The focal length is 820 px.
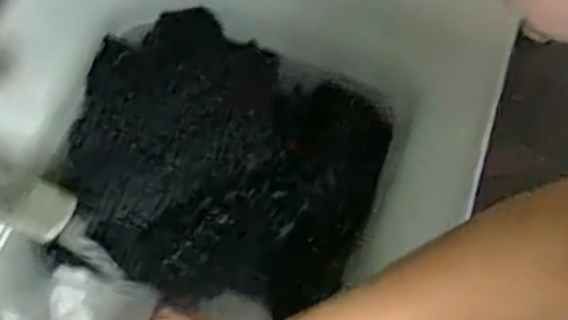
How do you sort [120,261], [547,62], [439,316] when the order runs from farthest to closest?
[547,62] → [120,261] → [439,316]

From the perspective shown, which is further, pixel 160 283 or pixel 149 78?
pixel 149 78

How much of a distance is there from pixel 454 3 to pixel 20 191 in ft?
1.495

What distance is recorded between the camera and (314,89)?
2.640 ft

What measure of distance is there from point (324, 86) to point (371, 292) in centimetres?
37.2

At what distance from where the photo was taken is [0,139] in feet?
2.328

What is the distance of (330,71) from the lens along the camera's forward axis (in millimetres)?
806

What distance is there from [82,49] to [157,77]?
0.075 m

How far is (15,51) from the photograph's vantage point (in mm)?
748

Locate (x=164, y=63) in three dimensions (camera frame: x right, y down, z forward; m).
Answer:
(-0.116, -0.093, 0.792)

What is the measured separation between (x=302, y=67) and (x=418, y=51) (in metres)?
0.115

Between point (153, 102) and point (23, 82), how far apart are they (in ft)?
0.390

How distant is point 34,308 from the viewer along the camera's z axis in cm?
69.6

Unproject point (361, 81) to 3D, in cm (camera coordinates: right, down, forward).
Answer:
(7.7, -7.8, 80.5)

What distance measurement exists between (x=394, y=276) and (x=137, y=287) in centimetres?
30.6

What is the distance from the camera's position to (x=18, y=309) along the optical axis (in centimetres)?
69.1

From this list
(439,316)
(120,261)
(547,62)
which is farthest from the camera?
(547,62)

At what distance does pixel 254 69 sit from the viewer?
0.804 metres

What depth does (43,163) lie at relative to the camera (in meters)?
0.722

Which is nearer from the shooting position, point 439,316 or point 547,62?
point 439,316

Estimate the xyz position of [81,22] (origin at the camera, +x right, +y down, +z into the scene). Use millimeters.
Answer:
(-193, -131, 778)

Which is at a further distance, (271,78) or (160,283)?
(271,78)

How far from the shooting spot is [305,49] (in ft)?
2.644
